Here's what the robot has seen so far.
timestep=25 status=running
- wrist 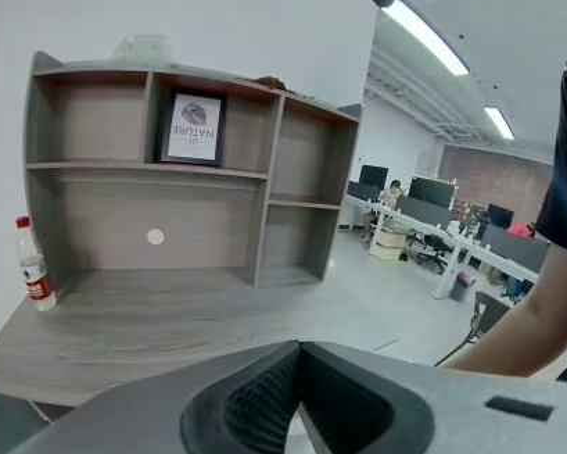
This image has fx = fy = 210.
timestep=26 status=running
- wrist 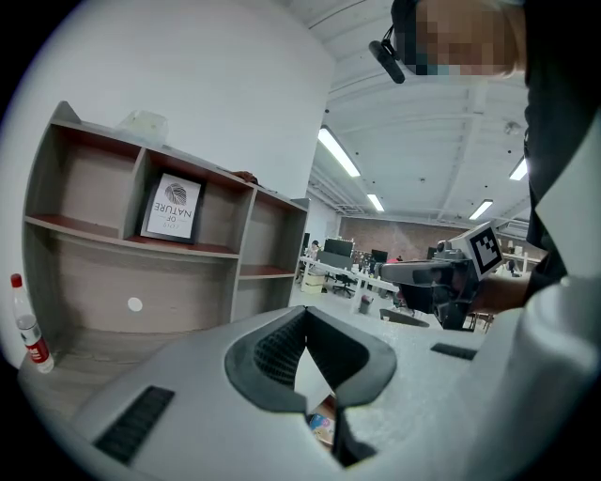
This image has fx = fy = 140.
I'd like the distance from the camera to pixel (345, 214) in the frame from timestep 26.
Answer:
4.83 meters
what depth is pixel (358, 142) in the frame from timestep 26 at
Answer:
1.95 meters
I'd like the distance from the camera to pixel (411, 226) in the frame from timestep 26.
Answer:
3.74 meters
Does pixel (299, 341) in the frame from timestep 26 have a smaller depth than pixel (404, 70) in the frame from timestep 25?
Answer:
yes
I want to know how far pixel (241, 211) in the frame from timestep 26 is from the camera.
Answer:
0.43 meters
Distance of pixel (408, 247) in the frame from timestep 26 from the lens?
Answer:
3.69 meters
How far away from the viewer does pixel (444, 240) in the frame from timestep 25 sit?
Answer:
2.71 meters
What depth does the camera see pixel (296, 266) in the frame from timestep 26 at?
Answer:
0.58 meters
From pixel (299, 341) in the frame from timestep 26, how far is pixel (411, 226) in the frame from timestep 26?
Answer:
4.99 meters
